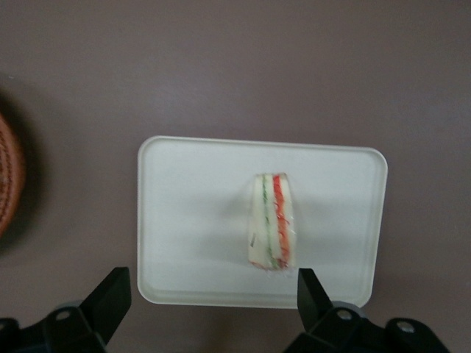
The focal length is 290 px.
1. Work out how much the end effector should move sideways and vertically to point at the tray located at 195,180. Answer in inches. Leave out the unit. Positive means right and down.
[-2.0, -0.2]
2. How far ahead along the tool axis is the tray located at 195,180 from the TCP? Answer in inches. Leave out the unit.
11.0
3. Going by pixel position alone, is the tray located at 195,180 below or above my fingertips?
above
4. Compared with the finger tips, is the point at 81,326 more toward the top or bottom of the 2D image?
bottom
